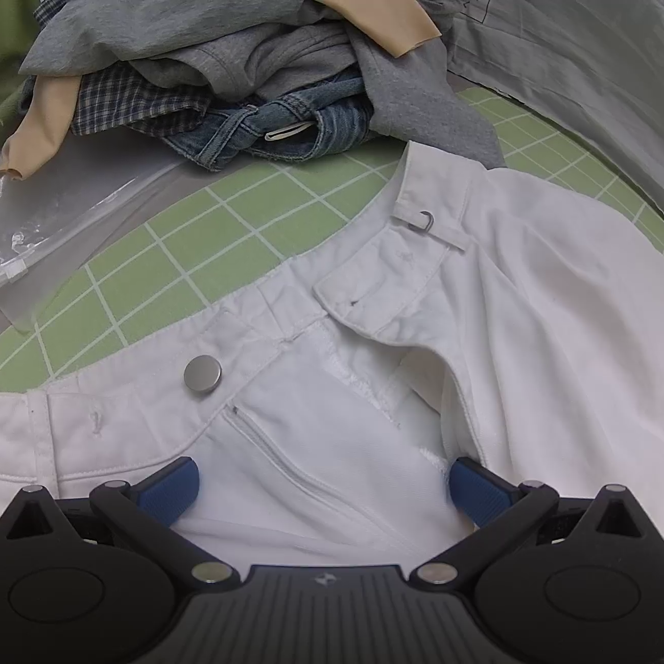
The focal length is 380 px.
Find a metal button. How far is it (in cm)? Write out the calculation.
Position in the image: (204, 372)
Endpoints: (189, 388), (217, 360)
Apparent size = sqrt((217 - 189)^2 + (388 - 360)^2) = 40 px
Real size: about 1.6 cm
Distance from the camera = focal length * real size / apparent size = 380 * 1.6 / 40 = 15.2 cm
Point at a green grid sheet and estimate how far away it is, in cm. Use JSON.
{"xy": [223, 236], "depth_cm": 19.8}
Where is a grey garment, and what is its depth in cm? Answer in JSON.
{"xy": [269, 61], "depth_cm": 19.0}
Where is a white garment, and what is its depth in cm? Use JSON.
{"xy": [584, 367], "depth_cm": 15.0}
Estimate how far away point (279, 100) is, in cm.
19.6
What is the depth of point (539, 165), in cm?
23.7
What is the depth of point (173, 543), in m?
0.07
